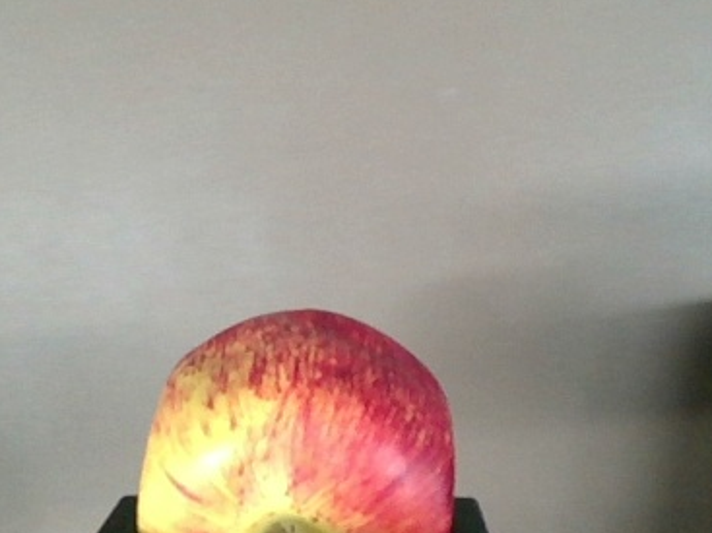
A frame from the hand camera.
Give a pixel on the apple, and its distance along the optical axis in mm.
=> x=297, y=497, 130 mm
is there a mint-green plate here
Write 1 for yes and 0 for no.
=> 0
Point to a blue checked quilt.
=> This photo doesn't show any blue checked quilt.
